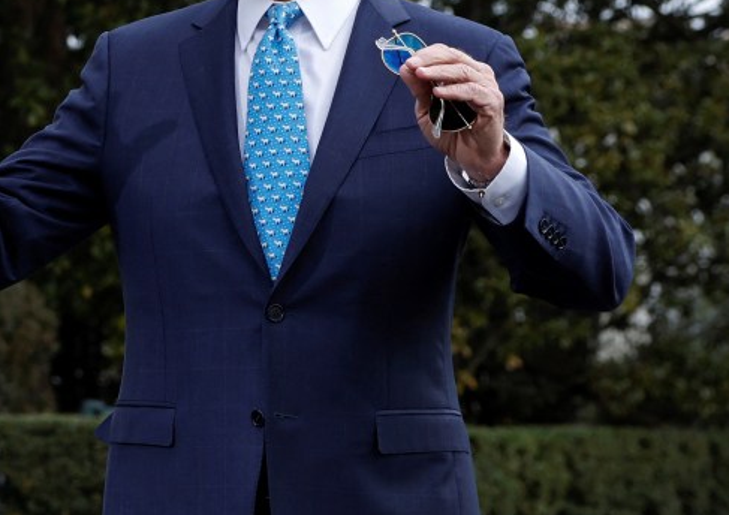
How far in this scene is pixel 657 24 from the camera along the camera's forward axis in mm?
22322

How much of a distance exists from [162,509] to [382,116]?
625mm

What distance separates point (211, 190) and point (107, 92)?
0.30 meters

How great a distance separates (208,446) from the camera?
116 inches

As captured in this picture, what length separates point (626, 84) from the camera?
66.5ft

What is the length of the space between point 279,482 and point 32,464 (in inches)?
538

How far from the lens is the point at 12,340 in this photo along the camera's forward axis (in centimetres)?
1746

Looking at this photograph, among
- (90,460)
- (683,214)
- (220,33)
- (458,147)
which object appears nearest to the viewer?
(458,147)

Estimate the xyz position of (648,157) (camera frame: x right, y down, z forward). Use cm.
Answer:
(257, -90, 1990)

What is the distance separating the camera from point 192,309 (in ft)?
9.87

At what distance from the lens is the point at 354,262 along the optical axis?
9.72 feet

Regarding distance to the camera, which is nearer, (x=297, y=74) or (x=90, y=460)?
(x=297, y=74)

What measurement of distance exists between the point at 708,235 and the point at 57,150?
60.5 ft

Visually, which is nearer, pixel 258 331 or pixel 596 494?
pixel 258 331

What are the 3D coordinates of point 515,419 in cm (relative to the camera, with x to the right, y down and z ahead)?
(172, 185, 2501)

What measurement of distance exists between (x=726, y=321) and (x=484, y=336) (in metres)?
5.19

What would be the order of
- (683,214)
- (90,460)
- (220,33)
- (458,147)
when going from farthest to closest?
1. (683,214)
2. (90,460)
3. (220,33)
4. (458,147)

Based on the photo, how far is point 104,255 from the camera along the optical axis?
18652mm

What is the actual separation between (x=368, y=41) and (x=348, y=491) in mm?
657

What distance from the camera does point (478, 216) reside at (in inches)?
115

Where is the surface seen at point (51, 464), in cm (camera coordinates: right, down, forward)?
(-235, 156, 1631)

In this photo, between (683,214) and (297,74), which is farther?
(683,214)

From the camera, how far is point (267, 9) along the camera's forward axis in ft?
10.5
